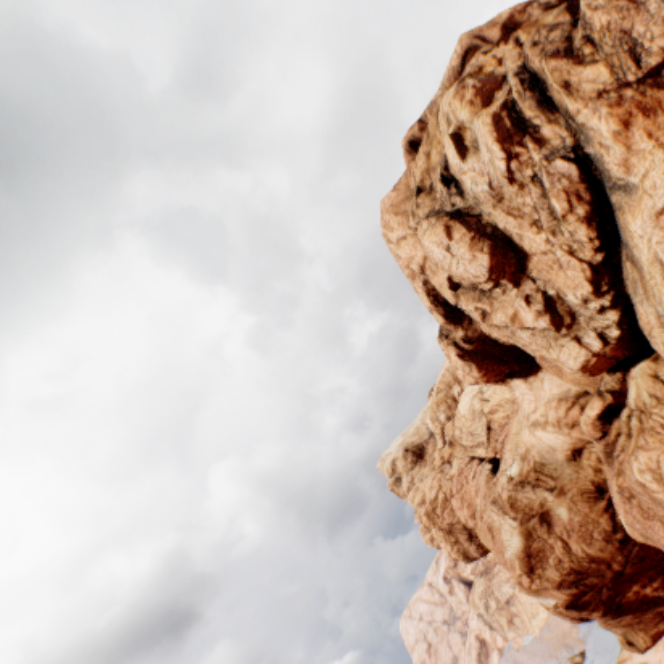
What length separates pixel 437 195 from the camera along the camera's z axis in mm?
20822

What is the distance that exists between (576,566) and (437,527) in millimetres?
45527

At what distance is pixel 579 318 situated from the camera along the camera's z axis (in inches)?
690

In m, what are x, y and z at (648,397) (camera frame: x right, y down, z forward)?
(11.56, 2.32, 16.85)

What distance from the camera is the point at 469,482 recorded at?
64678mm

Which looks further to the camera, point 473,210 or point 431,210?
point 431,210

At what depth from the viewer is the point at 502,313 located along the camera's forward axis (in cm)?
1875

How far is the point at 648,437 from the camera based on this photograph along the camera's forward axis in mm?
16327

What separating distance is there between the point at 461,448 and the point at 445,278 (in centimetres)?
5418

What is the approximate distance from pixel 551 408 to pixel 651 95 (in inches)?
553

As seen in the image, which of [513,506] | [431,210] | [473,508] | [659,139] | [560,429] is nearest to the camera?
[659,139]

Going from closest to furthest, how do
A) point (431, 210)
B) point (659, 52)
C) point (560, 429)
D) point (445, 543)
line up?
1. point (659, 52)
2. point (431, 210)
3. point (560, 429)
4. point (445, 543)

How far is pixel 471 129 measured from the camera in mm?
18804

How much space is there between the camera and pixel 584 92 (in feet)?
50.5

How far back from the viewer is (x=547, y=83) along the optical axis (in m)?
17.1

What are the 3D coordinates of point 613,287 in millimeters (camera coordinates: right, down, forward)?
(9586, -1488, 16191)

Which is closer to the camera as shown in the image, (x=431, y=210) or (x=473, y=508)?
(x=431, y=210)

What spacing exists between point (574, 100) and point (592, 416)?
1143 centimetres

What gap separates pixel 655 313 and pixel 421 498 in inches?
2561

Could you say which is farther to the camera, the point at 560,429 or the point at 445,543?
the point at 445,543

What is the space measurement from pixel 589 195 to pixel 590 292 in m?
3.09

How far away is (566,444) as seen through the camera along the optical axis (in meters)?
23.7

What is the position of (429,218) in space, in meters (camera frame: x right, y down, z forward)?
(4.06, -4.31, 19.98)
